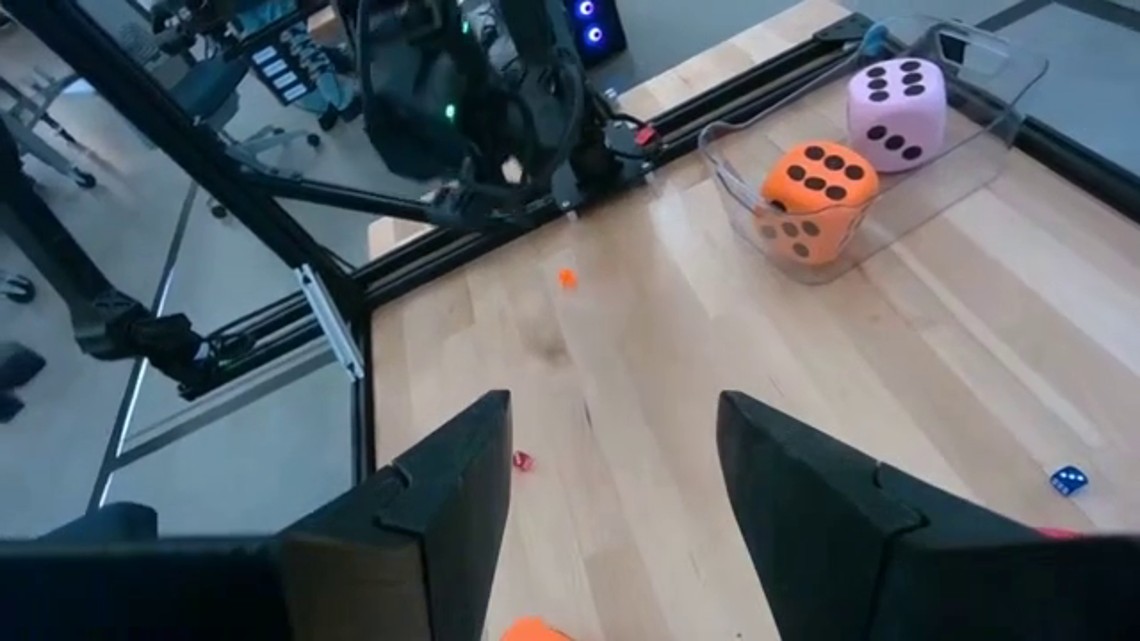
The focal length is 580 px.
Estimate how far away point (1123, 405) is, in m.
0.397
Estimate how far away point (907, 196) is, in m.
0.559
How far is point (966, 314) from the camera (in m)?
0.473
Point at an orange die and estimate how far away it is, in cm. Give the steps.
Position in the image: (822, 186)
Opposite edges: (778, 257), (843, 148)
Apparent size = √((843 - 778)² + (257 - 148)²) = 127 px
True size ≈ 10.9 cm
Depth = focal length · true size / apparent size = 580 · 10.9 / 127 = 49.8 cm
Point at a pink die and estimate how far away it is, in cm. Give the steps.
Position in the image: (896, 91)
Opposite edges: (897, 59), (897, 170)
Apparent size = 170 - 59 = 111 px
True size ≈ 10.5 cm
Depth = focal length · true size / apparent size = 580 · 10.5 / 111 = 54.9 cm
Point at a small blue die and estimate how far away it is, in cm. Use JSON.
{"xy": [1066, 479], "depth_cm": 37.6}
